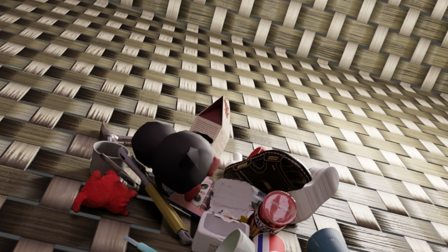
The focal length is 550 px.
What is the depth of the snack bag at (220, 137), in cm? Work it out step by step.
Opposite edges: (223, 96), (210, 176)
Actual span parallel to the image plane ≈ 19.6 cm
Apparent span = √((223 - 210)² + (176 - 96)²) = 81 px
Distance from the camera = focal length × actual span / apparent span = 550 × 19.6 / 81 = 133.1 cm
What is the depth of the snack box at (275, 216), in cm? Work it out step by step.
Opposite edges: (249, 234), (295, 201)
Actual span parallel to the image plane ≈ 11.6 cm
Apparent span = √((295 - 249)² + (234 - 201)²) = 57 px
Distance from the camera = focal length × actual span / apparent span = 550 × 11.6 / 57 = 111.9 cm
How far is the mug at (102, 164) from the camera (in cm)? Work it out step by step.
Opposite edges: (89, 164), (124, 164)
Actual span parallel to the image plane ≈ 8.0 cm
Apparent span = 124 - 89 = 35 px
Distance from the camera = focal length × actual span / apparent span = 550 × 8.0 / 35 = 125.7 cm
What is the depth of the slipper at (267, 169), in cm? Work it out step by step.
Opposite edges: (223, 177), (308, 170)
Actual span parallel to the image plane ≈ 20.0 cm
Apparent span = √((308 - 223)² + (177 - 170)²) = 85 px
Distance from the camera = focal length × actual span / apparent span = 550 × 20.0 / 85 = 129.4 cm
